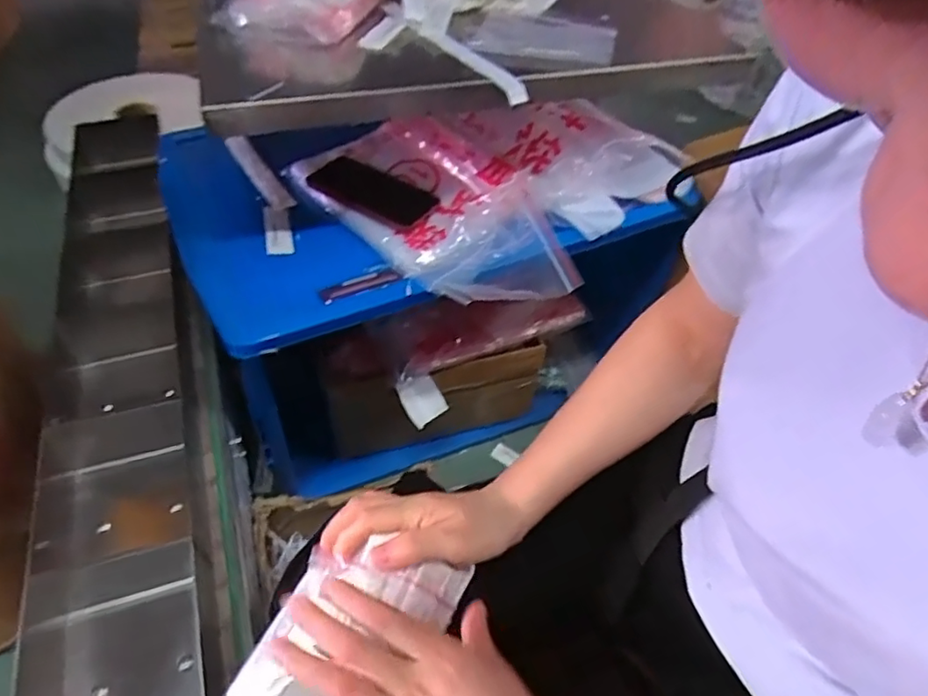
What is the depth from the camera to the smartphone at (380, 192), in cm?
72.2
